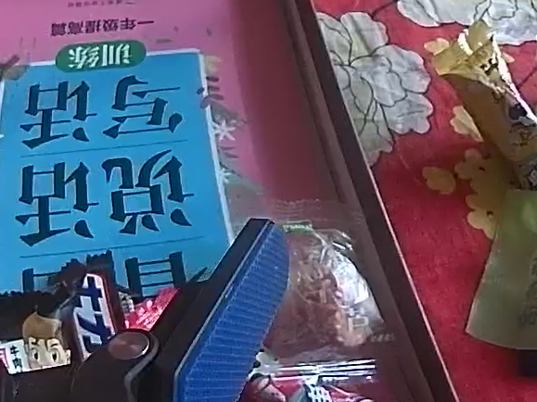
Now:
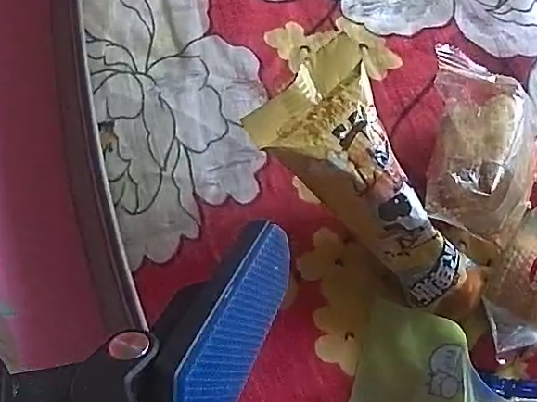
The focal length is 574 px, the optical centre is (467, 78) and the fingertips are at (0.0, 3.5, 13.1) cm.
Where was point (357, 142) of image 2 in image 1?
[494, 72]
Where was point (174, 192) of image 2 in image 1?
[375, 128]
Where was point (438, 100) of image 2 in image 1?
out of view
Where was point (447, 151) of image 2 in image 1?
out of view
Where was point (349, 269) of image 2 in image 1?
[488, 173]
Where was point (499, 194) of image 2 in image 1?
out of view
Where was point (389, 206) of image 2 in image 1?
[514, 109]
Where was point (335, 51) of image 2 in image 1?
[477, 29]
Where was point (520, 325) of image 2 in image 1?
out of view
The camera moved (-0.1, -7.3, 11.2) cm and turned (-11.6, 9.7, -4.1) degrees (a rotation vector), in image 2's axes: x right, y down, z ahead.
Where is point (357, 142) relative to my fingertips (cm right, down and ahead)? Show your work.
Same point in image 1: (494, 72)
Lens distortion: small
With the camera's turn undone = (494, 72) rotated by (11.6, -9.7, 4.1) degrees = (400, -48)
Shift in y = -48 - 142 = -190 px
Pixels from centre = -48 - 78 = -126 px
Depth = (focal length * move down - pixels from centre * move ahead) / shift = (574 * (-7.3) - (-126) * 11.2) / (-190) = (-4190.2 - (-1411.2)) / (-190) = -2779 / (-190) = 14.6 cm
Right of the camera = (x - centre x) * depth / focal length = (357 - 467) * 14.6 / 574 = -2.8 cm
Down from the camera = (y - centre y) * depth / focal length = (142 - 78) * 14.6 / 574 = 1.6 cm
From the fingertips = (right, down, depth) - fingertips = (-2.8, 1.6, 14.6) - (0.0, 3.5, 13.1) = (-2.8, -1.9, 1.5) cm
Between the fingers? no
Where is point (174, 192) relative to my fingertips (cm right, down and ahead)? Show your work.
Same point in image 1: (375, 128)
Lens distortion: large, but it has little effect on this depth
With the camera's turn undone = (375, 128) rotated by (11.6, -9.7, 4.1) degrees = (271, 0)
Shift in y = 0 - 192 = -192 px
Pixels from centre = 0 - 78 = -78 px
Depth = (focal length * move down - pixels from centre * move ahead) / shift = (574 * (-7.3) - (-78) * 11.2) / (-192) = (-4190.2 - (-873.6)) / (-192) = -3316.6 / (-192) = 17.3 cm
Right of the camera ~ -9.9 cm
Down from the camera ~ 3.9 cm
From the fingertips = (right, down, depth) - fingertips = (-9.9, 3.9, 17.3) - (0.0, 3.5, 13.1) = (-9.9, 0.4, 4.2) cm
Between the fingers? no
